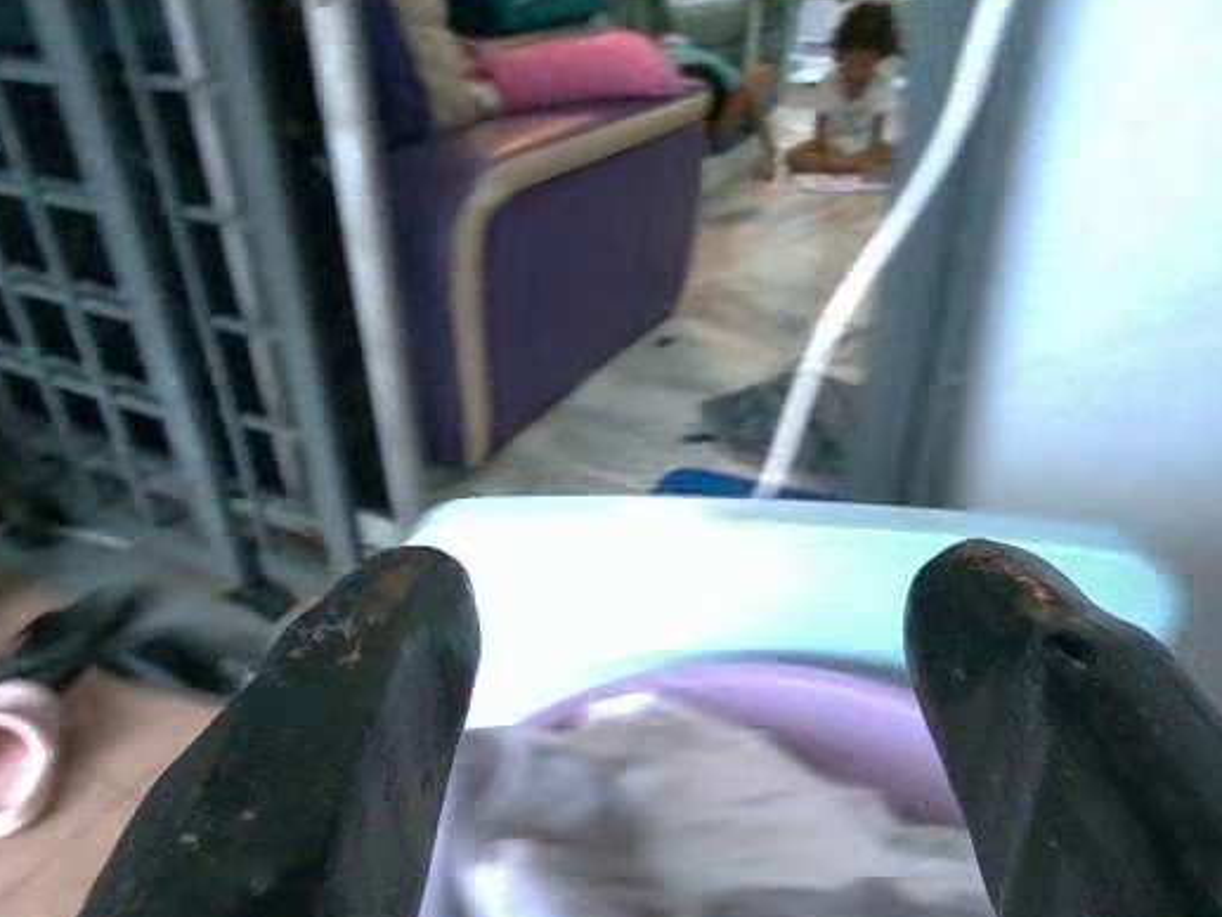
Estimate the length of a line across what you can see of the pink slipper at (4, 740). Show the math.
Actual span ~ 16.8 cm
Endpoints: (4, 684), (4, 835)
Span in pixels = 835 - 684 = 151 px
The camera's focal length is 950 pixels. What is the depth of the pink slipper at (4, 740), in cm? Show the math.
Depth = focal length * actual span / span in pixels = 950 * 16.8 / 151 = 105.7 cm
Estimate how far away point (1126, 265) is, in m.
0.649
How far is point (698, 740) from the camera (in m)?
0.371
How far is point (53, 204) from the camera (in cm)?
107.3
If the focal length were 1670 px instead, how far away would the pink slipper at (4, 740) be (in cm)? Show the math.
Depth = focal length * actual span / span in pixels = 1670 * 16.8 / 151 = 185.8 cm
